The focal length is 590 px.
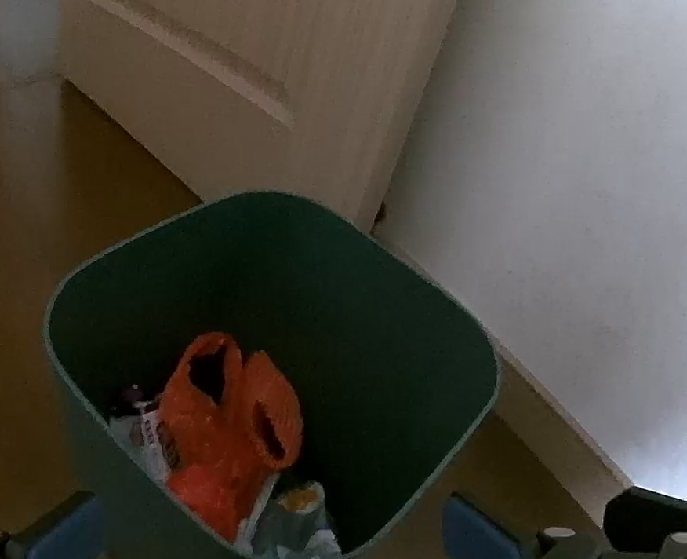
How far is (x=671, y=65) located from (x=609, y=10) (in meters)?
0.076

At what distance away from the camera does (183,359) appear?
0.452m

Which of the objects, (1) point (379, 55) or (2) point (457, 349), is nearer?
(2) point (457, 349)

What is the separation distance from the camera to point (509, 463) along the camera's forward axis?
2.137 feet

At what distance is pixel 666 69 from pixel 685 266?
18.5 centimetres

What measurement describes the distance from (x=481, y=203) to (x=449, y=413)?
0.316m

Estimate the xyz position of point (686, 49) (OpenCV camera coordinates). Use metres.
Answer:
(0.309, -0.215, 0.431)

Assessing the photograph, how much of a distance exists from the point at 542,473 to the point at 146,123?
30.51 inches

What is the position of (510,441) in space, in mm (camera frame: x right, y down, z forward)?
(207, 192, 674)

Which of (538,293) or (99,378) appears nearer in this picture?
(99,378)

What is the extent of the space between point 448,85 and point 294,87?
6.84 inches

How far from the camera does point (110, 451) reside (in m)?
0.268

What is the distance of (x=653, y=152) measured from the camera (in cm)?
48.8

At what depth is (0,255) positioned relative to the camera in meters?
0.654

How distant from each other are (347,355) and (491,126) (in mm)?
312

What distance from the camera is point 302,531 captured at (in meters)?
0.478

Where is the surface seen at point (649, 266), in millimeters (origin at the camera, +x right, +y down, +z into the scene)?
(305, -22, 524)

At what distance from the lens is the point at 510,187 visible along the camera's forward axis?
615 millimetres

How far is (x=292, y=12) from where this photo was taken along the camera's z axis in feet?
1.980

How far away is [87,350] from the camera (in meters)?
0.365

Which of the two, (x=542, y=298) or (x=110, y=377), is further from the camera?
(x=542, y=298)
